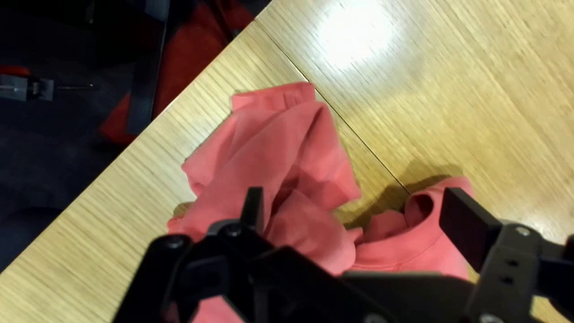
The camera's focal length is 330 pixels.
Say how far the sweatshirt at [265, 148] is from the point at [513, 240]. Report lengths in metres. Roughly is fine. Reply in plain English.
Around 0.22m, point to point.
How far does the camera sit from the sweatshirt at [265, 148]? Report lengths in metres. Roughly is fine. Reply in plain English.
About 0.30m.
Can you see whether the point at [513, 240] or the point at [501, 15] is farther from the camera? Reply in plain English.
It's the point at [501, 15].
